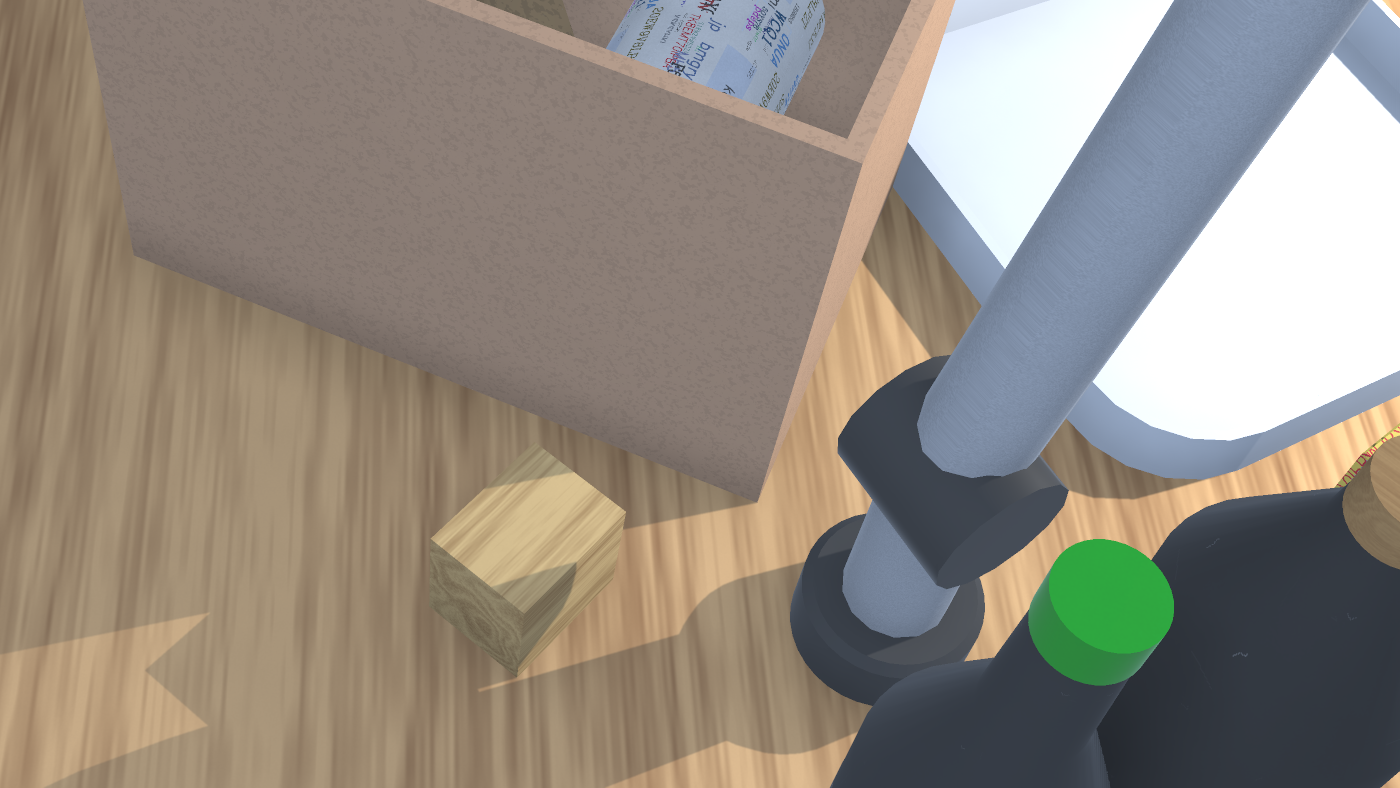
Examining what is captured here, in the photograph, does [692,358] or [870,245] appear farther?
[870,245]

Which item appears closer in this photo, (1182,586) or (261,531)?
(1182,586)

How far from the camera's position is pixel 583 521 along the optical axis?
0.694m

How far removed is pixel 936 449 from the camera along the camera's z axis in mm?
617

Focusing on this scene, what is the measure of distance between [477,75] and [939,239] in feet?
1.009

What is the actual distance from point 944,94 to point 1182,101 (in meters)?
0.434

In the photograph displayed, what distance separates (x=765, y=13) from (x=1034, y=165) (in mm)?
228

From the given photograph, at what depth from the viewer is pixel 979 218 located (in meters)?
0.880

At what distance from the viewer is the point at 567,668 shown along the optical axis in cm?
71.9

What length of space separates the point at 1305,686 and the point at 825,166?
0.771 feet

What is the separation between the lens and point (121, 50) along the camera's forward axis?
693 millimetres

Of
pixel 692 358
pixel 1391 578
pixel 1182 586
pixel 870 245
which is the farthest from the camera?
pixel 870 245

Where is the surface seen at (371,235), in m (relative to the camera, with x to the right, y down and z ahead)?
(-0.133, -0.064, 0.727)

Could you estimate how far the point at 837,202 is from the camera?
24.16 inches

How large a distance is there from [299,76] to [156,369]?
173 mm

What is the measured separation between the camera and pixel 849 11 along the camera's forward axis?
802 millimetres

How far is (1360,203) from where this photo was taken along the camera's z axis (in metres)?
0.921

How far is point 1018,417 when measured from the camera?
591 millimetres

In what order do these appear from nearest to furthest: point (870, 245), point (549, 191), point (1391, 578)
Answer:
point (1391, 578) → point (549, 191) → point (870, 245)

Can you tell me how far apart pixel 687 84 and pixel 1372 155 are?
49.1 cm

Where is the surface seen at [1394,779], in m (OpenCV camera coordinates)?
(0.286, 0.159, 0.741)

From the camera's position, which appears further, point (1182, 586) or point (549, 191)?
point (549, 191)

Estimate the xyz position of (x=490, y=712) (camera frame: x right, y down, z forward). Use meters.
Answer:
(-0.082, 0.125, 0.704)
